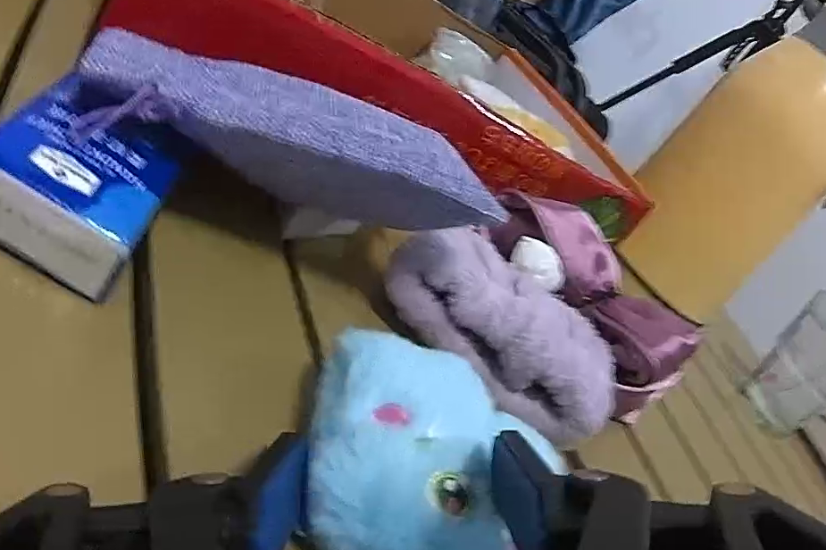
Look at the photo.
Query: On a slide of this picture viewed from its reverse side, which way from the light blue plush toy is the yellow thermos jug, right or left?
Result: left
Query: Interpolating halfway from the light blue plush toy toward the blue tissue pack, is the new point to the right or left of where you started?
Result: left
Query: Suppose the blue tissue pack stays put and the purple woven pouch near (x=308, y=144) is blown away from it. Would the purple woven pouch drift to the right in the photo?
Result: yes
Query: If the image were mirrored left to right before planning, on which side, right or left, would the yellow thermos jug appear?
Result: left
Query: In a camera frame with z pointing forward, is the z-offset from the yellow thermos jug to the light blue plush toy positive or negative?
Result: negative
